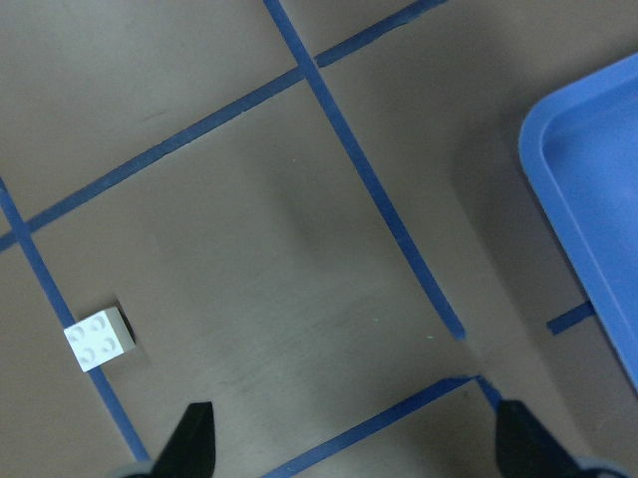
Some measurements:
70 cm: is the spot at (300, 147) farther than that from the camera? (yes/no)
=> no
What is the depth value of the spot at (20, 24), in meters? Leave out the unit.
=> 0.339
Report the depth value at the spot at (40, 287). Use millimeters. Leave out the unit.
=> 338
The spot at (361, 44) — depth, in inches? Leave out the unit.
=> 12.9
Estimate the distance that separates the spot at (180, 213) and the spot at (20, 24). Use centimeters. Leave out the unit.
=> 18.6
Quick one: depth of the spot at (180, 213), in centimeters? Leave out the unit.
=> 33.3
